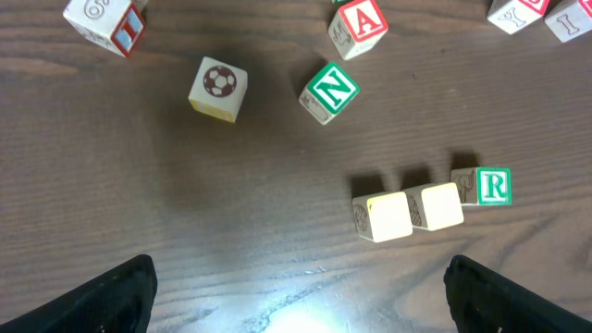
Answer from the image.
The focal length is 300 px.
<question>Along the viewing direction, how far away is point (314,40)?
a. 16.5 centimeters b. 24.1 centimeters</question>
<answer>b</answer>
<question>Looking at this photo, what's the depth of point (457,313)?
a. 4.5 centimeters b. 8.6 centimeters</question>
<answer>b</answer>
<question>Is the separation between point (107,282) and the camera under 3.2 centimeters?
a. No b. Yes</question>
<answer>a</answer>
